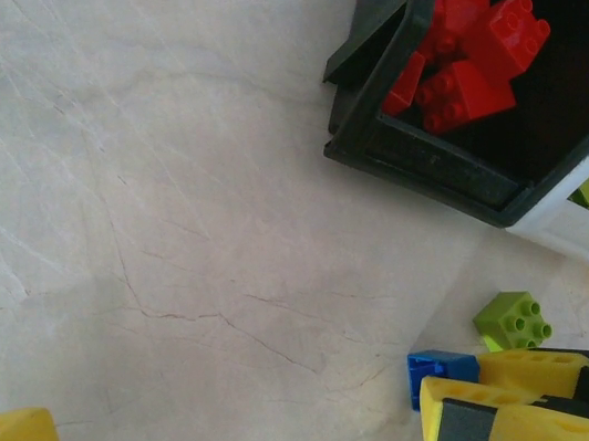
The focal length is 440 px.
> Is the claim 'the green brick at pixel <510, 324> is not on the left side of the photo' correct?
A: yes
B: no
A
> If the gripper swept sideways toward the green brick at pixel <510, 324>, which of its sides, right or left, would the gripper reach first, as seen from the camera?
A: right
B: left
B
